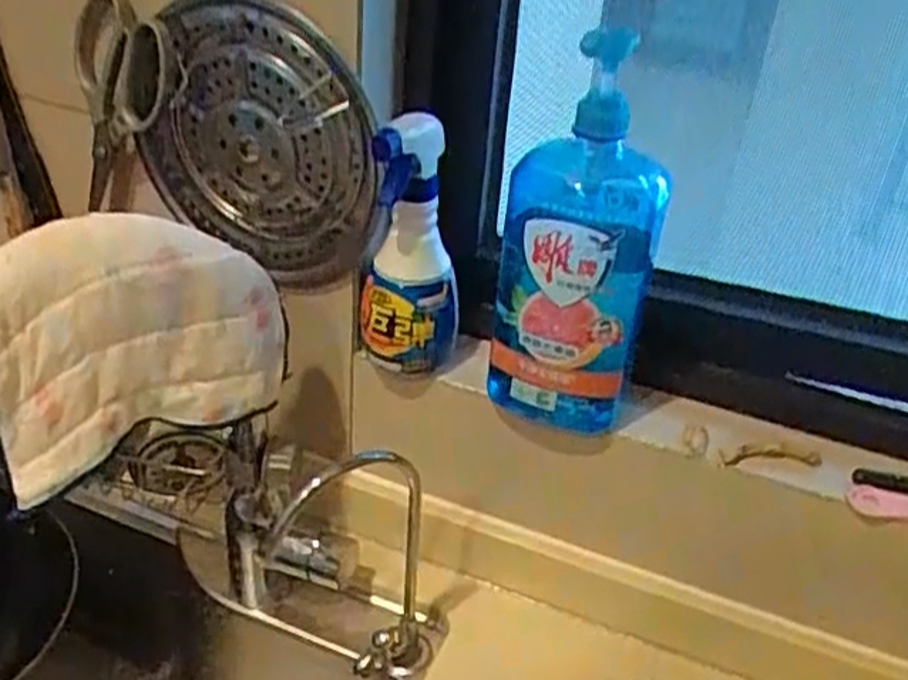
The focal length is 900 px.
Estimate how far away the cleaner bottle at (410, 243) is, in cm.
70.6
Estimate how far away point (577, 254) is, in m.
0.62
